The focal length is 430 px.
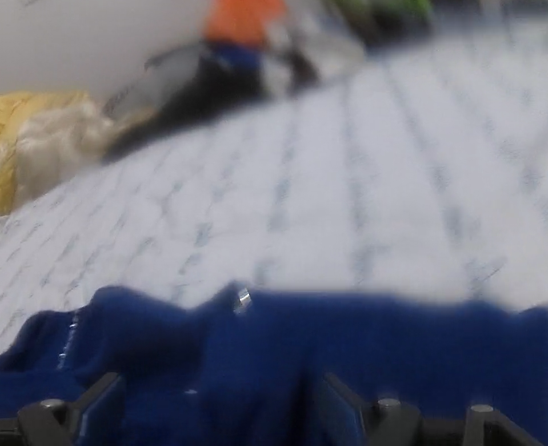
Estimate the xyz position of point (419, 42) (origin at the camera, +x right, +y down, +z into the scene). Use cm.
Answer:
(25.6, -31.5, 66.4)

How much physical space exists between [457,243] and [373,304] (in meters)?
0.072

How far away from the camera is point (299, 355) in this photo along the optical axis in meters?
0.197

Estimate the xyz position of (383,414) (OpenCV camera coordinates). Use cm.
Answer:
(2.6, 4.2, 8.7)

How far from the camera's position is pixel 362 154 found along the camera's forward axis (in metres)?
0.380

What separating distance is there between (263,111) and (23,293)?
40.0 cm

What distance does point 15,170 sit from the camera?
71.2 centimetres

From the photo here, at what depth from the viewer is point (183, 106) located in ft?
2.312

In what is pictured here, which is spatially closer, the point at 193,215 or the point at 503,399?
the point at 503,399

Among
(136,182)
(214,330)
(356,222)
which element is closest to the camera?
(214,330)

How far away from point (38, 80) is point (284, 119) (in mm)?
1781

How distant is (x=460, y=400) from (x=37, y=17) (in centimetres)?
220.4

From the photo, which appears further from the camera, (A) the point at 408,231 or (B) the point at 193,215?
(B) the point at 193,215

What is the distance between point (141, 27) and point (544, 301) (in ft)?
6.945

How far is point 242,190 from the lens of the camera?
40.1cm

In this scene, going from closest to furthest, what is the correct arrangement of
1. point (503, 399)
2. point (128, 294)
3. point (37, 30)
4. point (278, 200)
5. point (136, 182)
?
1. point (503, 399)
2. point (128, 294)
3. point (278, 200)
4. point (136, 182)
5. point (37, 30)

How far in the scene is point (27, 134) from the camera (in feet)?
2.289

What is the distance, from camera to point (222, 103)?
69.2 centimetres

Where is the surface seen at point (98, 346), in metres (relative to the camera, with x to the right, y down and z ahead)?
(-0.107, 0.075, 0.238)

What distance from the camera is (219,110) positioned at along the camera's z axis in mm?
686

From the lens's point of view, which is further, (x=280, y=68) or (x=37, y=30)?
(x=37, y=30)

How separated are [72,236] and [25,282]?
0.266 ft

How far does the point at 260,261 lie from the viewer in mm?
293
